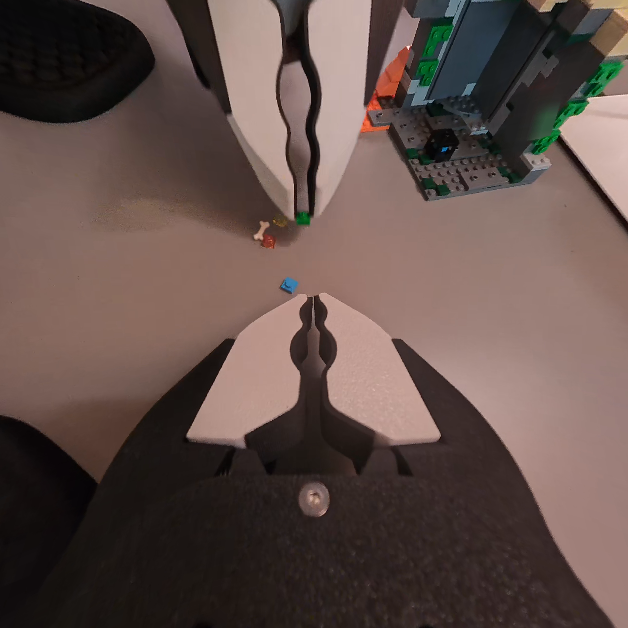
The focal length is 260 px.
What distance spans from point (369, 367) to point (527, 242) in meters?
0.188

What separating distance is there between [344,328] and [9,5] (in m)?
0.390

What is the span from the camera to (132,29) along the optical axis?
22.2 cm

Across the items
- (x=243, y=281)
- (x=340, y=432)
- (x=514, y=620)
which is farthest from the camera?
(x=243, y=281)

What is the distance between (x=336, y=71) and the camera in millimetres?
114

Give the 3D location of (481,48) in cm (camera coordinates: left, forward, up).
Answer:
(-12.8, 20.1, 20.3)

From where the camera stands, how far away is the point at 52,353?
141mm

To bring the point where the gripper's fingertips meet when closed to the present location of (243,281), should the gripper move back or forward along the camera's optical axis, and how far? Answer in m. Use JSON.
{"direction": "forward", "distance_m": 0.021}

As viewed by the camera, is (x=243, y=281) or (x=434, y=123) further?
(x=434, y=123)

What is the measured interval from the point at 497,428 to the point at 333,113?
0.181 m

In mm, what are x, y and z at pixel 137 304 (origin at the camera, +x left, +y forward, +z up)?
(104, 155, 6)

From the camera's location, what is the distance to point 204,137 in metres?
0.207

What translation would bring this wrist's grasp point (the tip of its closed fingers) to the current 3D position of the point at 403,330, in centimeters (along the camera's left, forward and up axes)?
(-5.4, 1.6, -1.9)

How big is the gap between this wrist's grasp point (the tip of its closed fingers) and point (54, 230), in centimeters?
17.3

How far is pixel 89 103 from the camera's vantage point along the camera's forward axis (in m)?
0.199

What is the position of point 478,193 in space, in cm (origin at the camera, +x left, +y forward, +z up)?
(-12.9, 20.6, 9.4)

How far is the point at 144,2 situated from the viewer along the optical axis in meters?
0.269

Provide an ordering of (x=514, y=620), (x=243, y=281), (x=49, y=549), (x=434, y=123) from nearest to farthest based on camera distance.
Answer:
(x=514, y=620) → (x=49, y=549) → (x=243, y=281) → (x=434, y=123)

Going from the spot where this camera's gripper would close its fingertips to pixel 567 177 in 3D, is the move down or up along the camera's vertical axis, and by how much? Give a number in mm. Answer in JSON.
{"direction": "up", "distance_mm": 105}

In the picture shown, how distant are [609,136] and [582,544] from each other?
321mm

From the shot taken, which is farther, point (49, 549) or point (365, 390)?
point (49, 549)

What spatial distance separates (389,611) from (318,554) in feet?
0.039

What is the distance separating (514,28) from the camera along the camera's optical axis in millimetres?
189

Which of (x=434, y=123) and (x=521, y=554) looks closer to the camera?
(x=521, y=554)

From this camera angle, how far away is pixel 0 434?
117 mm

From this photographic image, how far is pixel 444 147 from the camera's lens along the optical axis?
0.650 ft

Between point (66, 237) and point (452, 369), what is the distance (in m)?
0.252
